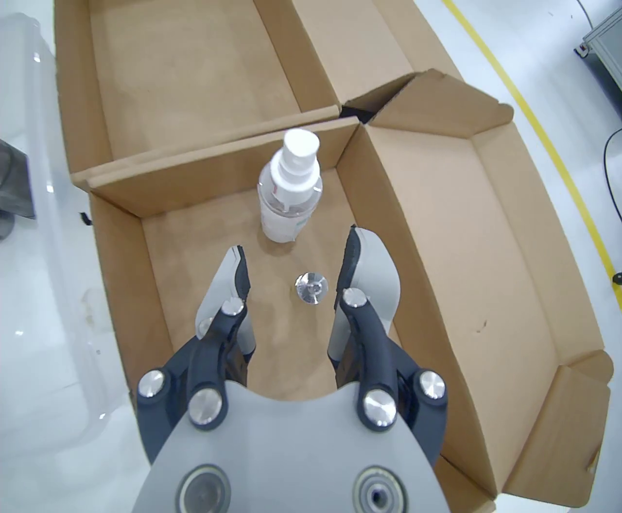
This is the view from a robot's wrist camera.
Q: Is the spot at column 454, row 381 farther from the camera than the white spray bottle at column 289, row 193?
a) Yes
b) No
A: a
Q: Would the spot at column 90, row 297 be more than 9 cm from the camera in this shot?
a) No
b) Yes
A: b
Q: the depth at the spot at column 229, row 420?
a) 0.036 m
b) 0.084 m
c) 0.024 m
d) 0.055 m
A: d
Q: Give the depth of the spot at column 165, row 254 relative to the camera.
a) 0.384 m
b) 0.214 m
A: b
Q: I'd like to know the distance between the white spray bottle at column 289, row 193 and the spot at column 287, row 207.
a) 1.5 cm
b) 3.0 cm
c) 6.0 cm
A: a
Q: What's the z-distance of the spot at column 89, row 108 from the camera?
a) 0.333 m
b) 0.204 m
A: b
